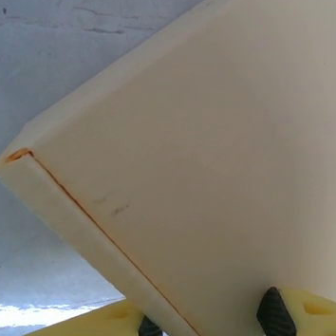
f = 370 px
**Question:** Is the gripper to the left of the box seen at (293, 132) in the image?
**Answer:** Yep.

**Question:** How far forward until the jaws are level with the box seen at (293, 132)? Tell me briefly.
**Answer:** 1.0 centimetres from the fingertips.

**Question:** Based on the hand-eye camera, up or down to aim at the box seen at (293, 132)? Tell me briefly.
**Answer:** Needs to go up.

